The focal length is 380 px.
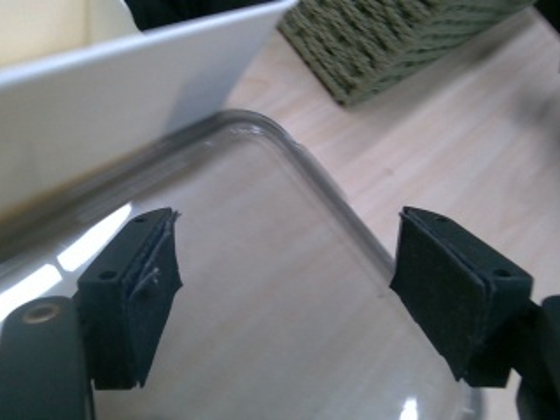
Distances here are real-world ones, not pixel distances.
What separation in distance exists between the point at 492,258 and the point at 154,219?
7.5 cm

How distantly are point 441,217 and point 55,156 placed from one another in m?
0.121

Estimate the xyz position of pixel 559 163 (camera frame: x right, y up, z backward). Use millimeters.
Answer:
(243, 41, -350)

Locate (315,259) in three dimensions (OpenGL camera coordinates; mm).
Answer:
(17, -25, -191)

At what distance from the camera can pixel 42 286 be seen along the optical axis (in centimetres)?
13.1

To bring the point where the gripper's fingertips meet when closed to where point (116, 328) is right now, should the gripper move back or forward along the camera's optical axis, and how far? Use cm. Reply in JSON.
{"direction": "back", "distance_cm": 4.6}

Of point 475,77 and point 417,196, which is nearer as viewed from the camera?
point 417,196

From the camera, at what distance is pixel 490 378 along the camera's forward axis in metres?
0.076

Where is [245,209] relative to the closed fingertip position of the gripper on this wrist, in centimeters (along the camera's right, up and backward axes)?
(-1.8, 0.7, -7.1)

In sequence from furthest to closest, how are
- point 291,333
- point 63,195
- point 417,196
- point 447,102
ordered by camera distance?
point 447,102
point 417,196
point 291,333
point 63,195

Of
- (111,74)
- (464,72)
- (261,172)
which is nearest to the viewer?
(111,74)

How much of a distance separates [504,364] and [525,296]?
1.5cm

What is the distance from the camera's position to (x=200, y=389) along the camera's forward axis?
143 millimetres

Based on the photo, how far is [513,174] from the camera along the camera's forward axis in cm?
31.0

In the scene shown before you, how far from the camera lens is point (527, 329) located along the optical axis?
0.069m

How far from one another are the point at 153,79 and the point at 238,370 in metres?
0.115

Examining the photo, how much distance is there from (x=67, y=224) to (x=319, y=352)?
12.1cm

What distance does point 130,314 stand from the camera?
68mm

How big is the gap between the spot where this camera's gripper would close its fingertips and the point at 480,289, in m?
0.055

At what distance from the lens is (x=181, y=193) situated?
0.561 feet

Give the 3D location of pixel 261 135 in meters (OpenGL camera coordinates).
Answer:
(-0.010, 0.040, -0.205)

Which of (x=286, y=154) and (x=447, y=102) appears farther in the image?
(x=447, y=102)

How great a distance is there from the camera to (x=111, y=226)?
15.1 centimetres

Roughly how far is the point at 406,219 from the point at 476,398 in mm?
159

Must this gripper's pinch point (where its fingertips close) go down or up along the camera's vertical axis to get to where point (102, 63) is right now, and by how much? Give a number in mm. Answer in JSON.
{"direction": "up", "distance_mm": 45}

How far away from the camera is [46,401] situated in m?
0.046

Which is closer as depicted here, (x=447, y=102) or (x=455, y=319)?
(x=455, y=319)
